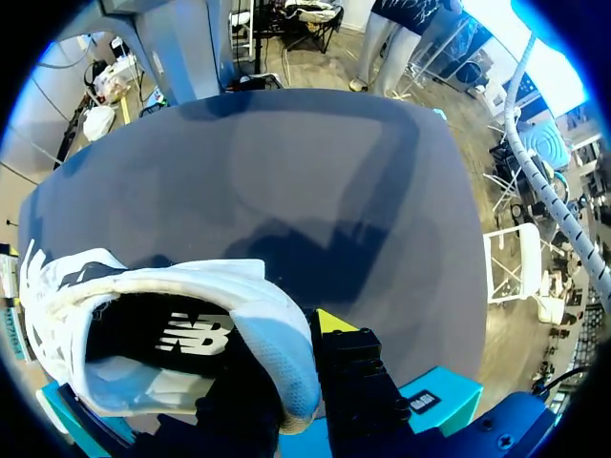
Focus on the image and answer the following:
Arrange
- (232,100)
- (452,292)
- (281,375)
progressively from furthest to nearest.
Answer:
(452,292) > (232,100) > (281,375)

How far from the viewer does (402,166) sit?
356mm

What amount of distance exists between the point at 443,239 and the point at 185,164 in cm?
51.2

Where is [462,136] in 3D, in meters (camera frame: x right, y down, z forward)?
(1.815, -1.107, 1.572)

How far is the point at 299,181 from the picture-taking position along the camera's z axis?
0.311 meters

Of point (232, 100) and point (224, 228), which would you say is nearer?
point (224, 228)

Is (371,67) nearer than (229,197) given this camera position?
No

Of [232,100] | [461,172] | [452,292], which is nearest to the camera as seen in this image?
[232,100]

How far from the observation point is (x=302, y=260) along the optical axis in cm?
29.4

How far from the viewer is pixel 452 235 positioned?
359mm

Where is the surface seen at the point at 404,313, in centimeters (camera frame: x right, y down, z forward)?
(18.0, 14.3, 31.1)

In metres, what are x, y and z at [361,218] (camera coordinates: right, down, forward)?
(0.094, -0.024, 0.321)

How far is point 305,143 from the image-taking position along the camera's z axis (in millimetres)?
324

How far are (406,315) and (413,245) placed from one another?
0.423 feet

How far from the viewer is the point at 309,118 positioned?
1.094 ft

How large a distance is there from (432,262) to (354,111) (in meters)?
0.347

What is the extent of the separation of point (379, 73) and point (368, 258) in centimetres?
149.1

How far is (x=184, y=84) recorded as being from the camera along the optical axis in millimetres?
455

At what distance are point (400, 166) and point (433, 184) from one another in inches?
3.83

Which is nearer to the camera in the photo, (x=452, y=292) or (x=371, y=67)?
(x=452, y=292)

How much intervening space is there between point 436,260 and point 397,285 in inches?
4.43

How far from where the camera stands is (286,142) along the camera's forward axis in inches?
12.51

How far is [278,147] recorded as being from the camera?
31.4cm
